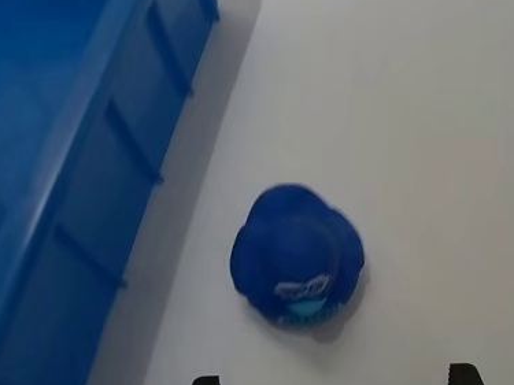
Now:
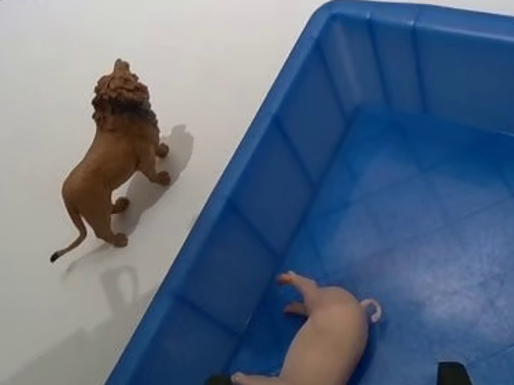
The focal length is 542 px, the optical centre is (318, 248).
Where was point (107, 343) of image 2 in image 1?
out of view
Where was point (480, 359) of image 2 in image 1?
hidden
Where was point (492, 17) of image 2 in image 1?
out of view
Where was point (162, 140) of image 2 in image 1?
out of view
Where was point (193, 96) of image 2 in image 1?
out of view
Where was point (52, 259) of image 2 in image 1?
out of view
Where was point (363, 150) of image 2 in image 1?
out of view
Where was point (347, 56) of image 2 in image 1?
out of view
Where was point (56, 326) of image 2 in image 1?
out of view
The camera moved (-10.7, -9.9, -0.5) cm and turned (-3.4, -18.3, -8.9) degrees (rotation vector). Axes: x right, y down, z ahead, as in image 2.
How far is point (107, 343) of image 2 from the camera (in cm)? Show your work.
In image 1: out of view, so can't triangulate
Depth by eye ≈ 31.9 cm
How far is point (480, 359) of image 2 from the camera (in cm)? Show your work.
In image 1: hidden, so can't triangulate
Depth by eye ≈ 25.2 cm
